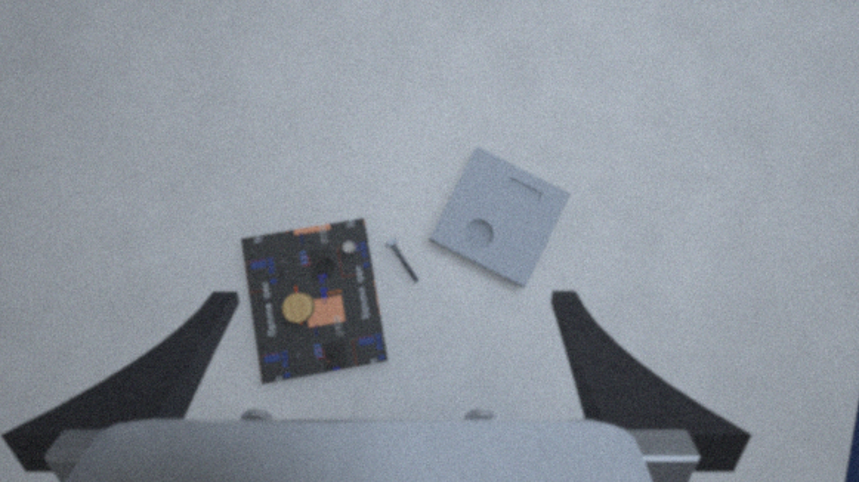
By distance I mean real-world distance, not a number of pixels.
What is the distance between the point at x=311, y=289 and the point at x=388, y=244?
0.072 m
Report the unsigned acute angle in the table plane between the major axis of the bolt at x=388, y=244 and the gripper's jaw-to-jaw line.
56°
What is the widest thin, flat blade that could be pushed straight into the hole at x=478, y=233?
0.024 m
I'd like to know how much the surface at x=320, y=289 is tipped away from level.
0°
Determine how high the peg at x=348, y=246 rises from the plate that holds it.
0.017 m
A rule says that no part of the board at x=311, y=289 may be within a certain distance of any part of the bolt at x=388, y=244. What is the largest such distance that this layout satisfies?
0.013 m
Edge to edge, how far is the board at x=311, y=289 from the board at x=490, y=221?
0.051 m
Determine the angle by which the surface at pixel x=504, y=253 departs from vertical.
90°
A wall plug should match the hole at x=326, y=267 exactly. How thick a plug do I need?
0.016 m
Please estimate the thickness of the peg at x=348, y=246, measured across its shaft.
0.009 m
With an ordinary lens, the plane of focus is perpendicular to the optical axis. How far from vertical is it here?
84°
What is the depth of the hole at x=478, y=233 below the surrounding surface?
0.009 m
